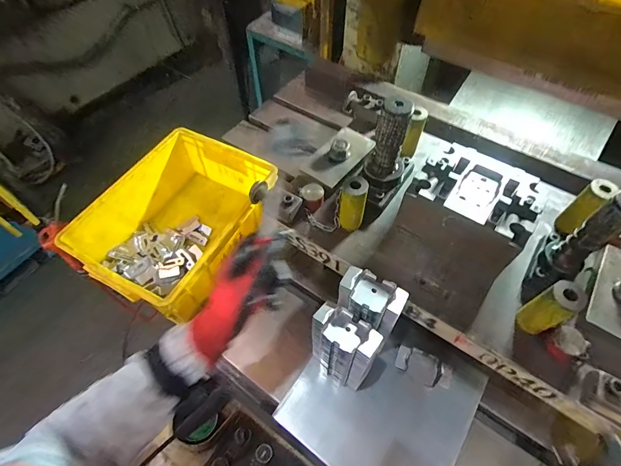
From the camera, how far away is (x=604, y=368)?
0.473 meters

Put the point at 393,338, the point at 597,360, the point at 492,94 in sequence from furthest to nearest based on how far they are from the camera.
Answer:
the point at 492,94 > the point at 393,338 > the point at 597,360

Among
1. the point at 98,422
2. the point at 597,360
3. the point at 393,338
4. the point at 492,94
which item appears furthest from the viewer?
the point at 492,94

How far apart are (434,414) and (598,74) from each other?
0.502 metres

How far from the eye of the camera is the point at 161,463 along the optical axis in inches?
23.66

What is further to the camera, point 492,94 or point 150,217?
point 492,94

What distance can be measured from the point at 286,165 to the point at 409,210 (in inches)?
14.50

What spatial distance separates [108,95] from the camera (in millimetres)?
2432

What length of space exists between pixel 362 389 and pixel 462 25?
0.522 metres

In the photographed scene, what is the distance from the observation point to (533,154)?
79.7 centimetres

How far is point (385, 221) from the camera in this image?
0.598m

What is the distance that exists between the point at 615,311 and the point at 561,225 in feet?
0.497

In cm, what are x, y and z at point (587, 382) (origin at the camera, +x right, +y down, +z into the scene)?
(36.5, 19.6, 45.3)

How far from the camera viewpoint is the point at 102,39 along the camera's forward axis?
224.5 cm

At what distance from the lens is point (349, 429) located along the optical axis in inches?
21.67

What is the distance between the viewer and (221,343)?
37.3 centimetres

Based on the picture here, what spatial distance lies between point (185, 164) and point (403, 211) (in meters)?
0.531

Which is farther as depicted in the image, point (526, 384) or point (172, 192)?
point (172, 192)

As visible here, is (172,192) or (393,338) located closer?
(393,338)

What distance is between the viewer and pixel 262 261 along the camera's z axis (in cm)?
36.7

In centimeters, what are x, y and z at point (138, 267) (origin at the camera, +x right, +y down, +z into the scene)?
(-32.3, 6.5, 64.6)

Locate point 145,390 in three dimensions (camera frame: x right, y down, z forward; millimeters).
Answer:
(-170, 162, 354)

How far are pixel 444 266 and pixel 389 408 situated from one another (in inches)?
9.80
